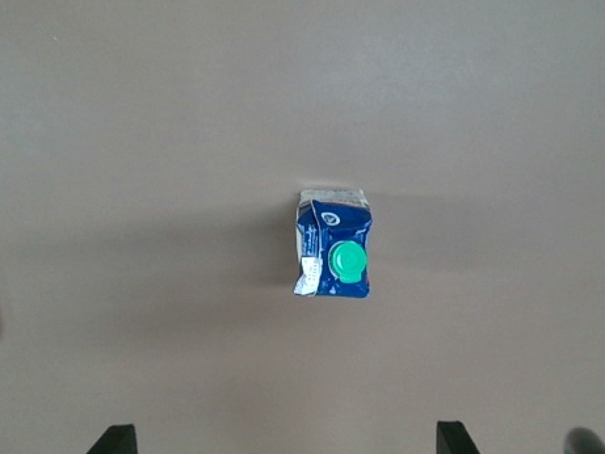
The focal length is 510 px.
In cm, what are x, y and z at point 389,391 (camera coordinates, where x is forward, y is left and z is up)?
(66.3, -11.5, -21.9)

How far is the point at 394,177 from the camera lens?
61.5cm

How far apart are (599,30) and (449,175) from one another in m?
0.23

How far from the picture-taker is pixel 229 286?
64.7 cm

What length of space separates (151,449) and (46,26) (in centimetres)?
55.1

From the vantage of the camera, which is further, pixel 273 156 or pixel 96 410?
pixel 96 410

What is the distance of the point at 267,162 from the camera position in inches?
24.29

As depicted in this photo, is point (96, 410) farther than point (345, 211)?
Yes

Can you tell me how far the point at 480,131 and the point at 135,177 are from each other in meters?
0.42

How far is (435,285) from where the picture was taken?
2.085ft

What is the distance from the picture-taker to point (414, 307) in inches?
25.27

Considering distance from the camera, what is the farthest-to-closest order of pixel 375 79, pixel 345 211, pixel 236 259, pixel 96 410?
pixel 96 410 > pixel 236 259 > pixel 375 79 > pixel 345 211

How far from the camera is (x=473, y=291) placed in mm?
635

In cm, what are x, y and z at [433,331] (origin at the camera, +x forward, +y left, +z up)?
(64.6, -17.0, -13.5)

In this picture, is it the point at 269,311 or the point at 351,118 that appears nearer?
the point at 351,118

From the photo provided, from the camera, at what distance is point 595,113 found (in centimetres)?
59.1

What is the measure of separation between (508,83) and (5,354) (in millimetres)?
722

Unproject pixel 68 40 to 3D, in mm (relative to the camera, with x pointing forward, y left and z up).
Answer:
(601, 270, 216)

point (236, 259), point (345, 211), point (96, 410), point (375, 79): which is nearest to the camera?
point (345, 211)

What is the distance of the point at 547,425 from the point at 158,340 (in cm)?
53.5

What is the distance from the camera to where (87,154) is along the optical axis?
2.047 feet

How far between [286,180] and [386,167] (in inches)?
4.78

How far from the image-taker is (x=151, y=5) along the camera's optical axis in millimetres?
591
